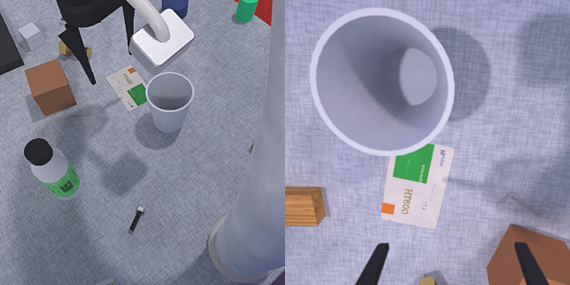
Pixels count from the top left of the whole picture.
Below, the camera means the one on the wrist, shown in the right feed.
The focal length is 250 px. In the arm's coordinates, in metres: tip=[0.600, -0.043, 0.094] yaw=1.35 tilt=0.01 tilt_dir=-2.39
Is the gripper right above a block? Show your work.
Block: at (288, 205)
Where the gripper would land: (452, 173)
Error right in the picture: about -0.145 m
Error up in the picture: about -0.021 m
Picture right, in the arm's axes = (cos(yaw), sin(yaw)) = (cos(1.35), sin(1.35)) = (0.219, 0.976)
Picture up, in the arm's axes = (-sin(yaw), cos(yaw)) = (-0.976, 0.219)
Move = error right * picture right + error up * picture up = -0.145 * (0.219, 0.976) + (-0.021) * (-0.976, 0.219) = (-0.011, -0.146) m
New position = tip + move = (0.600, -0.043) + (-0.011, -0.146) = (0.589, -0.189) m
Length of the move = sqrt((-0.011)^2 + (-0.146)^2) = 0.146 m
Lined up (within 0.02 m)? 0.146 >= 0.02, so no
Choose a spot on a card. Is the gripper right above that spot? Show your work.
Card: at (417, 185)
Where the gripper would land: (452, 173)
Error right in the picture: about -0.033 m
Error up in the picture: about -0.012 m
Picture right, in the arm's axes = (cos(yaw), sin(yaw)) = (cos(1.35), sin(1.35)) = (0.219, 0.976)
Picture up, in the arm's axes = (-sin(yaw), cos(yaw)) = (-0.976, 0.219)
Move = error right * picture right + error up * picture up = -0.033 * (0.219, 0.976) + (-0.012) * (-0.976, 0.219) = (0.004, -0.035) m
New position = tip + move = (0.600, -0.043) + (0.004, -0.035) = (0.604, -0.078) m
Length of the move = sqrt(0.004^2 + (-0.035)^2) = 0.035 m
Lined up (within 0.02 m)? 0.035 >= 0.02, so no
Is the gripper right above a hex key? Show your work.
Hex key: at (521, 202)
Where the gripper would land: (452, 173)
Error right in the picture: about 0.062 m
Error up in the picture: about -0.028 m
Picture right, in the arm's axes = (cos(yaw), sin(yaw)) = (cos(1.35), sin(1.35)) = (0.219, 0.976)
Picture up, in the arm's axes = (-sin(yaw), cos(yaw)) = (-0.976, 0.219)
Move = error right * picture right + error up * picture up = 0.062 * (0.219, 0.976) + (-0.028) * (-0.976, 0.219) = (0.041, 0.054) m
New position = tip + move = (0.600, -0.043) + (0.041, 0.054) = (0.641, 0.011) m
Length of the move = sqrt(0.041^2 + 0.054^2) = 0.068 m
Lined up (within 0.02 m)? 0.068 >= 0.02, so no
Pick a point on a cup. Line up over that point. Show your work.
Cup: at (382, 82)
Where the gripper would land: (452, 173)
Error right in the picture: about -0.054 m
Error up in the picture: about 0.081 m
Picture right, in the arm's axes = (cos(yaw), sin(yaw)) = (cos(1.35), sin(1.35)) = (0.219, 0.976)
Picture up, in the arm's axes = (-sin(yaw), cos(yaw)) = (-0.976, 0.219)
Move = error right * picture right + error up * picture up = -0.054 * (0.219, 0.976) + 0.081 * (-0.976, 0.219) = (-0.091, -0.035) m
New position = tip + move = (0.600, -0.043) + (-0.091, -0.035) = (0.509, -0.078) m
Length of the move = sqrt((-0.091)^2 + (-0.035)^2) = 0.097 m
Lined up before the move (within 0.02 m)? 0.097 >= 0.02, so no
